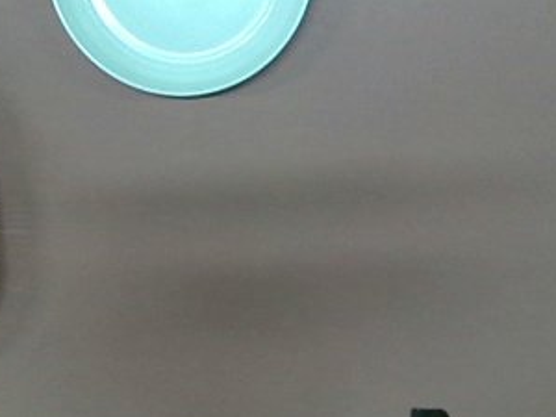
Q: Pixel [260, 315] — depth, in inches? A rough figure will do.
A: 24 inches
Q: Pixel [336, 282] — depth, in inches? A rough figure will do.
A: 23 inches
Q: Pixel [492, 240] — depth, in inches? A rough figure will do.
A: 23 inches
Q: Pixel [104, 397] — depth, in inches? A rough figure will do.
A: 24 inches
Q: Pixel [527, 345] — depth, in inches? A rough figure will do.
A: 24 inches
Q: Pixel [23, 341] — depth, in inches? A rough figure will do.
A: 24 inches
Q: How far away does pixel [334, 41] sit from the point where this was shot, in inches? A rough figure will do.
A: 21 inches
